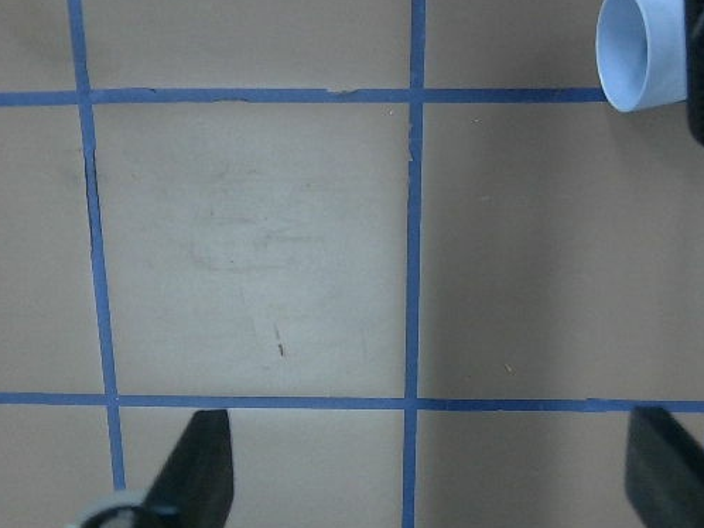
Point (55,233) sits 508 millimetres from the camera.
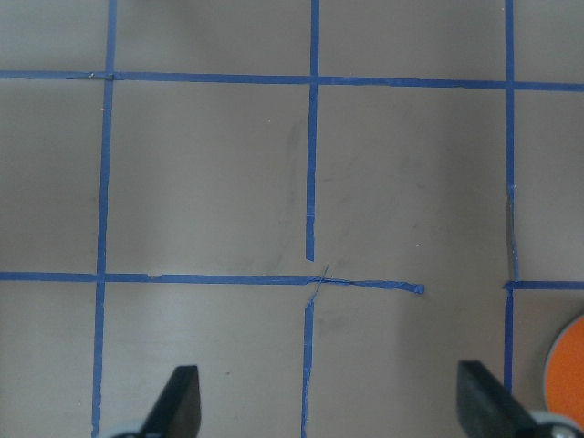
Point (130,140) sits 496 millimetres from the camera.
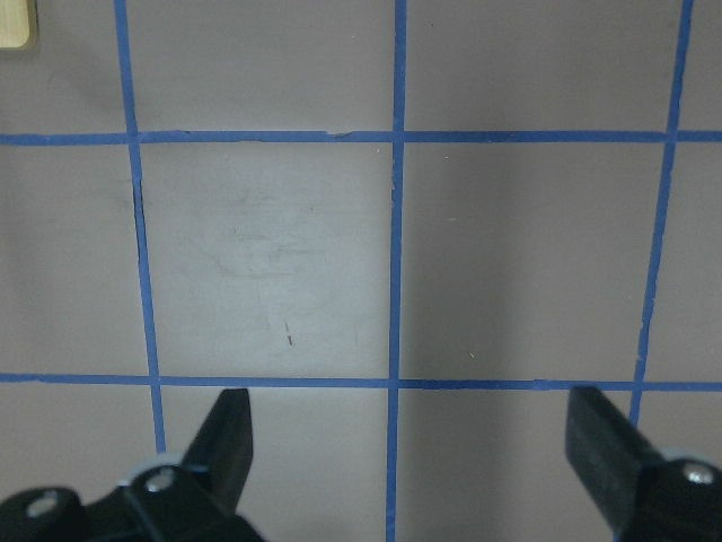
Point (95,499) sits 561 millimetres from the camera.
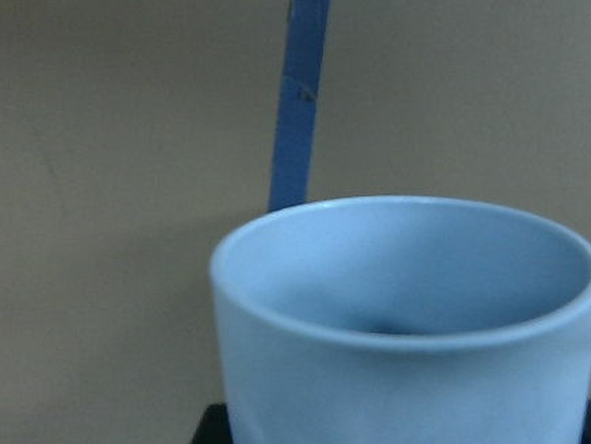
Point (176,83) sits 170 millimetres from the camera.
